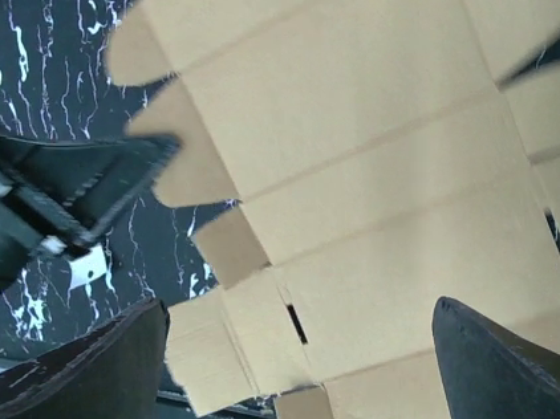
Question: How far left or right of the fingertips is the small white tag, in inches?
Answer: left by 8 inches

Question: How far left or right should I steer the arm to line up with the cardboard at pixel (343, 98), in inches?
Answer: right by 1 inch

